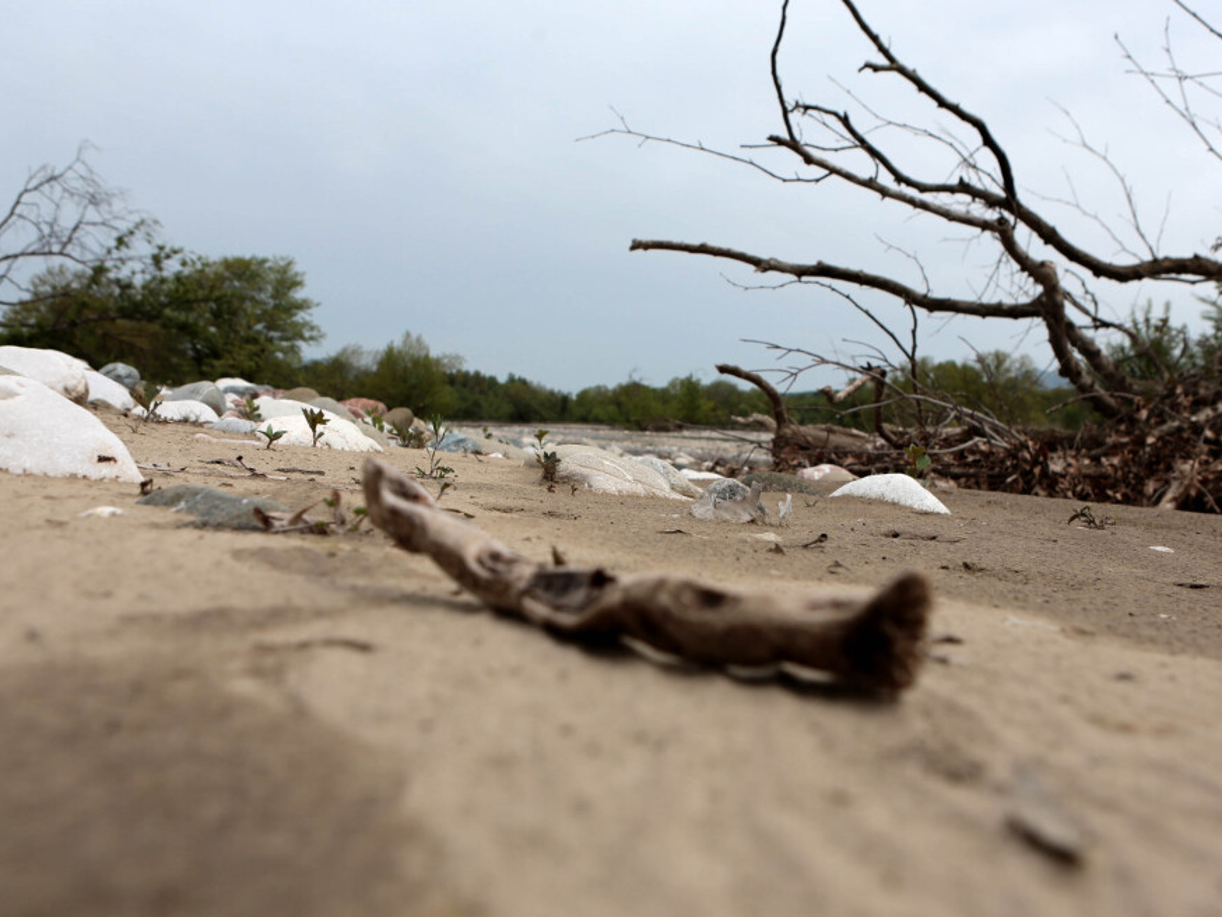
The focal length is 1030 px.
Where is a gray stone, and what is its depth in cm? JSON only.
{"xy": [214, 506], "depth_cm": 84.4}
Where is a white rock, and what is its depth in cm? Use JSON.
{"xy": [38, 431], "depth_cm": 103.2}
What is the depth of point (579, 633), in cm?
58.4
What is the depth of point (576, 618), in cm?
57.8
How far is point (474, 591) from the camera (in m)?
0.635
